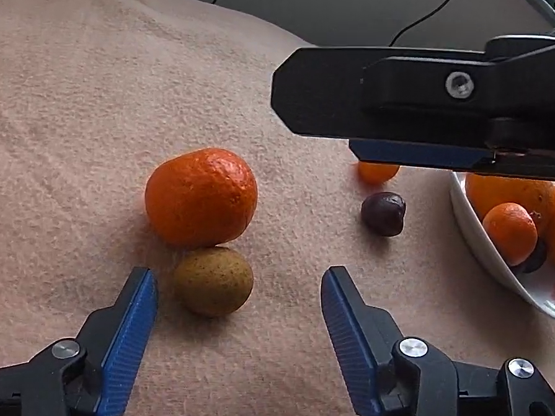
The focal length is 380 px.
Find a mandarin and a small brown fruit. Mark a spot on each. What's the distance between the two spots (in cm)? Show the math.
Mandarin: at (201, 196), depth ~ 12.3 cm
Small brown fruit: at (214, 281), depth ~ 12.0 cm
Gap in the image plane ~ 2.8 cm
Depth gap = 12.3 - 12.0 = 0.3 cm
Total distance = sqrt(gap in the image plane**2 + depth gap**2) = sqrt(2.8**2 + 0.3**2) = 2.8 cm
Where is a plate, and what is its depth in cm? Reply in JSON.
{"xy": [480, 244], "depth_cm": 18.4}
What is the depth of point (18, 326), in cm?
9.6
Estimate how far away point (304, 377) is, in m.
0.123
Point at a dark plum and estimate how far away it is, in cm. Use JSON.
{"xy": [382, 214], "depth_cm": 18.1}
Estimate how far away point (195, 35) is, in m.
0.236
